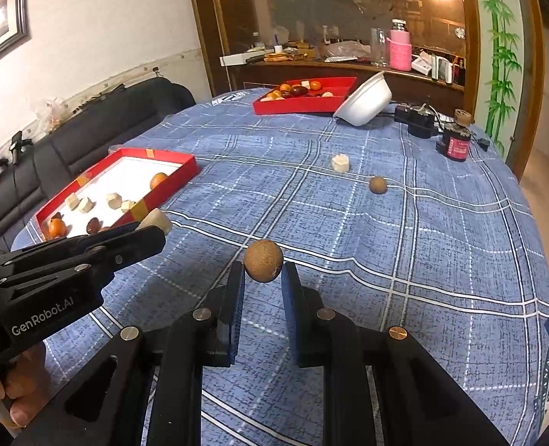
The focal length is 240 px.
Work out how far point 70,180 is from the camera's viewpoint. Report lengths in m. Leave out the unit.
0.883
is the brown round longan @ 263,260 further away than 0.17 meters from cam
Nope.
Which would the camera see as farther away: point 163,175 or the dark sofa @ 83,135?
dark sofa @ 83,135
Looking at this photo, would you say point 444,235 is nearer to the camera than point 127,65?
Yep.
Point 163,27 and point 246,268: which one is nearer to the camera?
point 246,268
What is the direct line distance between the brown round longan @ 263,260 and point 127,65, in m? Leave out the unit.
1.664
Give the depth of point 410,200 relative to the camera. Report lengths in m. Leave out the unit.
0.258
